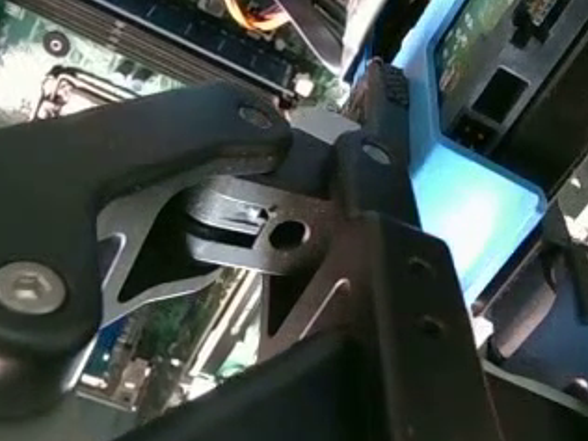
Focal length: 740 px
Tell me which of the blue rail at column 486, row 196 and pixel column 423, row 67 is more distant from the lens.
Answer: Pixel column 423, row 67 is further away.
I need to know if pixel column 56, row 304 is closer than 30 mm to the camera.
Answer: No
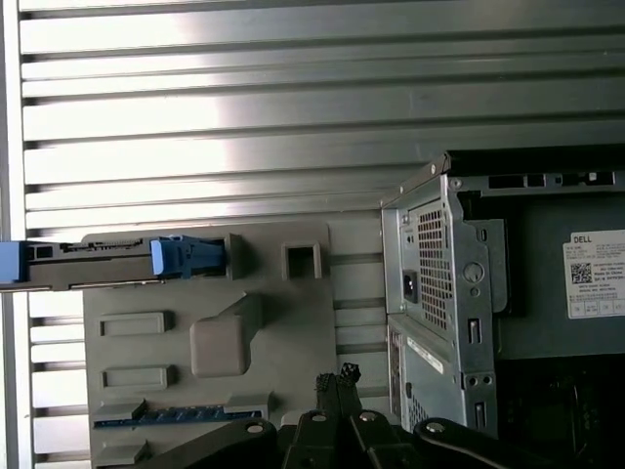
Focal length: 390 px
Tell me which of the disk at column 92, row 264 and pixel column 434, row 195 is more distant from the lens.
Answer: Pixel column 434, row 195 is further away.
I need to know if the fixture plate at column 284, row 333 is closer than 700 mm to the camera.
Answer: Yes
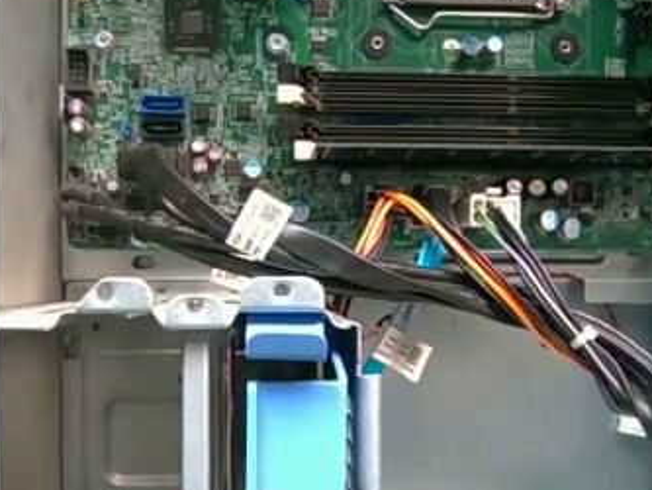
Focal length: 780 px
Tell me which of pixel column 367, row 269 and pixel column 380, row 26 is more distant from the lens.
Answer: Pixel column 380, row 26 is further away.
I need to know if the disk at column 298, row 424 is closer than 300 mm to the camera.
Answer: Yes
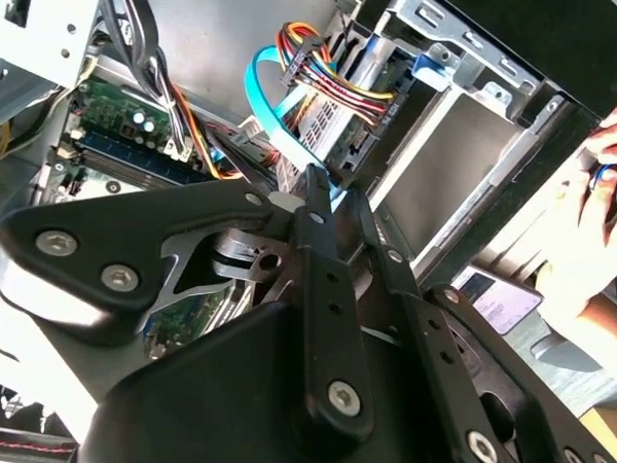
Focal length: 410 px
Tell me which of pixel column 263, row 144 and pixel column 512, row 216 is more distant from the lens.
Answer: Pixel column 263, row 144 is further away.
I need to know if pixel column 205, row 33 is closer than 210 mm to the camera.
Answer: No
